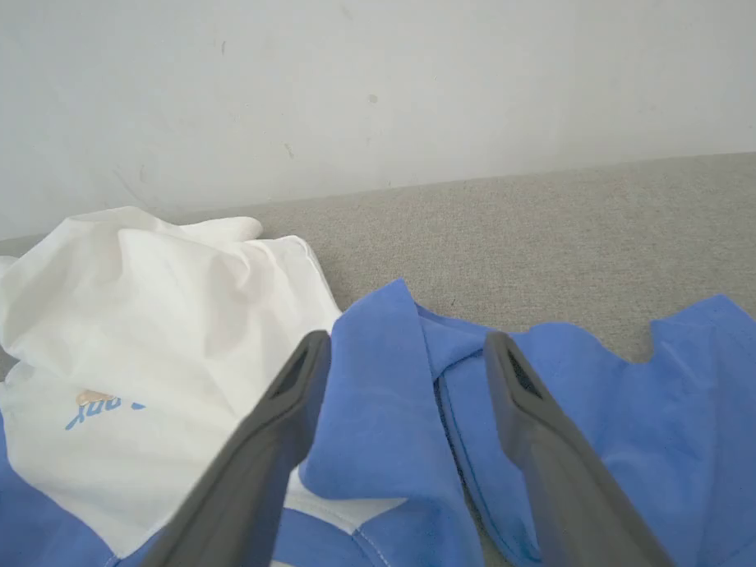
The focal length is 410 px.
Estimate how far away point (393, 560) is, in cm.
13.7
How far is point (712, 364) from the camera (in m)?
0.171
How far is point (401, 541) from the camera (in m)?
0.141
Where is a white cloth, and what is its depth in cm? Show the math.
Position in the image: (153, 314)
Edge pixels: (12, 468), (224, 218)
Size in pixels = sqrt((224 - 12)^2 + (468 - 218)^2) = 328 px
Real size: about 21.5 cm
Depth = focal length * real size / size in pixels = 410 * 21.5 / 328 = 26.9 cm
